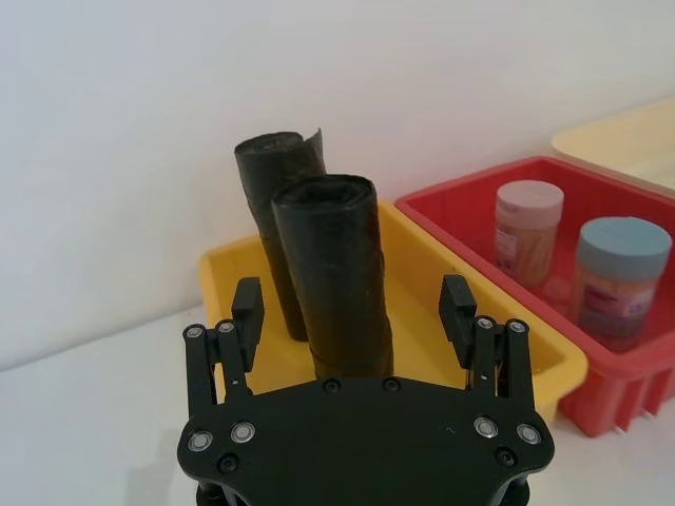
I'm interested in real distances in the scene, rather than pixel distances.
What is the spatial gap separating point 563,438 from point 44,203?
40.3 centimetres

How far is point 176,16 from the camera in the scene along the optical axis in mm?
303

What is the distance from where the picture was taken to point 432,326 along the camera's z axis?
346 mm

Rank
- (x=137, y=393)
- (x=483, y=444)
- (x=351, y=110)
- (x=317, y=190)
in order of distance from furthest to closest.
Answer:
(x=351, y=110), (x=137, y=393), (x=317, y=190), (x=483, y=444)

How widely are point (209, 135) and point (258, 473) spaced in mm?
304

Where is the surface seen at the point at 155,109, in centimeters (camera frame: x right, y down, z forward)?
(-14.0, -11.3, 32.2)

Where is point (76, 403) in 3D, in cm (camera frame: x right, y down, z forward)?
(-21.1, 12.1, 33.4)

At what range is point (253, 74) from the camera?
1.122ft

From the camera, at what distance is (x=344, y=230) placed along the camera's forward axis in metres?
0.186

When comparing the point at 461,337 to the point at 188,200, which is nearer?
the point at 461,337

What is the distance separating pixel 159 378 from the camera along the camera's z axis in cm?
34.8

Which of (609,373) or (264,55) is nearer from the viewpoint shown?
(609,373)

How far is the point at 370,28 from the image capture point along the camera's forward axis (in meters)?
0.369

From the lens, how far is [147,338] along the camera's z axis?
0.392 metres

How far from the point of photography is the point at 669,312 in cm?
31.4

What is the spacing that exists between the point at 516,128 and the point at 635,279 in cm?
28.6

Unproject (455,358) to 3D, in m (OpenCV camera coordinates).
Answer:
(0.091, 0.080, 0.316)

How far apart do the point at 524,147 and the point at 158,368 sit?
475 mm

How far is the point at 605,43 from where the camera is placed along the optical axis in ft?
1.626

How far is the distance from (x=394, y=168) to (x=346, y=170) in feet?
0.188

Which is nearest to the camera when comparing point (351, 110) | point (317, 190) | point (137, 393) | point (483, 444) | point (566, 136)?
point (483, 444)

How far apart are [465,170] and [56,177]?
40.2 centimetres
